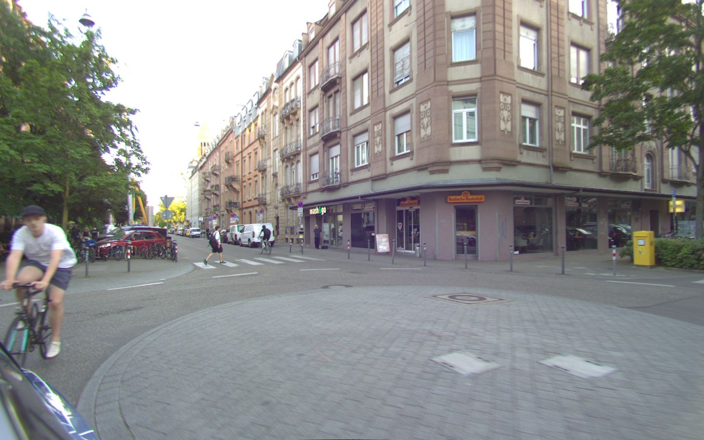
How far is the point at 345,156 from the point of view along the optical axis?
23.8m

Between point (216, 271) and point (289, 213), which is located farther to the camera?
point (289, 213)

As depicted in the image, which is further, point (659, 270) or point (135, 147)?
point (135, 147)

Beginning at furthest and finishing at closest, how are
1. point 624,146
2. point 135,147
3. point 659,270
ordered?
1. point 624,146
2. point 135,147
3. point 659,270

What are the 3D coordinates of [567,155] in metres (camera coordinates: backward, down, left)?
(-17.92, -3.00, -10.81)

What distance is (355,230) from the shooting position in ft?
74.0

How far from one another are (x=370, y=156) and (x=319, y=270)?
382 inches

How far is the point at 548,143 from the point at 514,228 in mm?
4798

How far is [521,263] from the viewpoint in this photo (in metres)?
14.9

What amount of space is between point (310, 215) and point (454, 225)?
1493 cm

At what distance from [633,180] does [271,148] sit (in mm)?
29914

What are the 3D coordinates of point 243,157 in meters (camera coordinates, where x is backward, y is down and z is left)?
(-48.91, -8.00, 13.77)

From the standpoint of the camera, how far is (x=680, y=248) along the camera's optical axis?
42.1 feet

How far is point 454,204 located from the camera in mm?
15968

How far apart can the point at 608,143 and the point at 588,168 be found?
3.10 m

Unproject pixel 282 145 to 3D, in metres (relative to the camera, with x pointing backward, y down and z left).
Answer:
(-34.79, -6.79, 6.12)

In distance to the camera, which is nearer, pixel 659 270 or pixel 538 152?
pixel 659 270

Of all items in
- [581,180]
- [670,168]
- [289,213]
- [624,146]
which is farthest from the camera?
[289,213]

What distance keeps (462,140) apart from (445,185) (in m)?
2.71

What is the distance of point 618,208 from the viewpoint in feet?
65.4

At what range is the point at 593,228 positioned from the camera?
63.7 feet

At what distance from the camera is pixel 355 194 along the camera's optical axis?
22.8 m

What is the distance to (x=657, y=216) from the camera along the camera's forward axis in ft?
74.0
